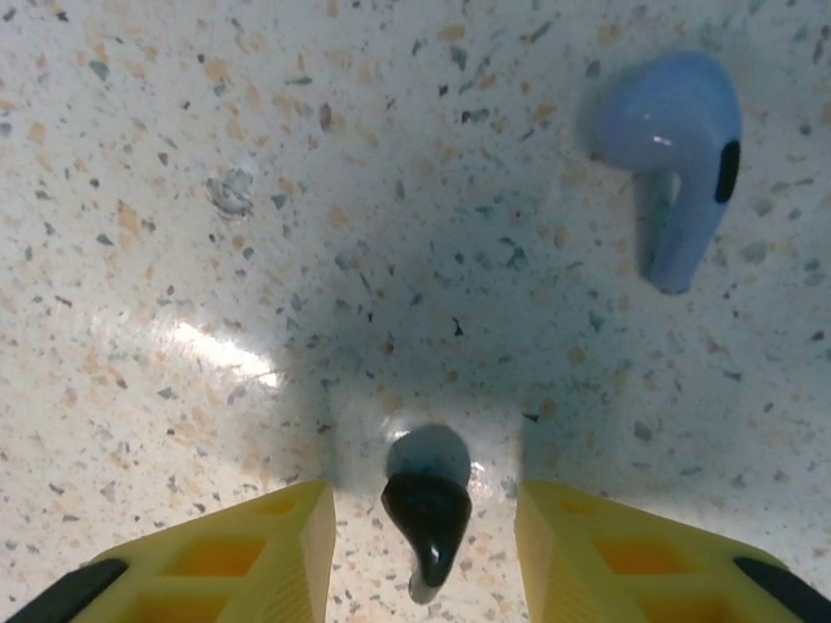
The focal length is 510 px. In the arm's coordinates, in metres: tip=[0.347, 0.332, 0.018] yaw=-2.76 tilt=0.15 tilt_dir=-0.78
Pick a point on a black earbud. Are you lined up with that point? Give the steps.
Black earbud: pixel (425, 502)
Where the gripper would land: (424, 505)
Offset right in the image ≈ 0.000 m
Offset up in the image ≈ 0.003 m
Image right, in the arm's axes = (cos(yaw), sin(yaw)) = (cos(-2.76), sin(-2.76)) = (-0.928, -0.372)
Image up, in the arm's axes = (-sin(yaw), cos(yaw)) = (0.372, -0.928)
Move = offset right * image right + offset up * image up = 0.000 * (-0.928, -0.372) + 0.003 * (0.372, -0.928) = (0.001, -0.003) m
Goal = tip + move = (0.347, 0.332) + (0.001, -0.003) = (0.348, 0.329) m
Length of the move = sqrt(0.001^2 + (-0.003)^2) = 0.003 m
Lined up (within 0.02 m)? 0.003 < 0.02, so yes
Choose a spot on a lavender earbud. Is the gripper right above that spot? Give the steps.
Lavender earbud: pixel (675, 149)
Where the gripper would land: (424, 505)
Offset right in the image ≈ 0.033 m
Offset up in the image ≈ 0.062 m
Image right, in the arm's axes = (cos(yaw), sin(yaw)) = (cos(-2.76), sin(-2.76)) = (-0.928, -0.372)
Image up, in the arm's axes = (-sin(yaw), cos(yaw)) = (0.372, -0.928)
Move = offset right * image right + offset up * image up = 0.033 * (-0.928, -0.372) + 0.062 * (0.372, -0.928) = (-0.008, -0.070) m
Goal = tip + move = (0.347, 0.332) + (-0.008, -0.070) = (0.339, 0.262) m
Length of the move = sqrt((-0.008)^2 + (-0.070)^2) = 0.070 m
Lined up (within 0.02 m)? 0.070 >= 0.02, so no
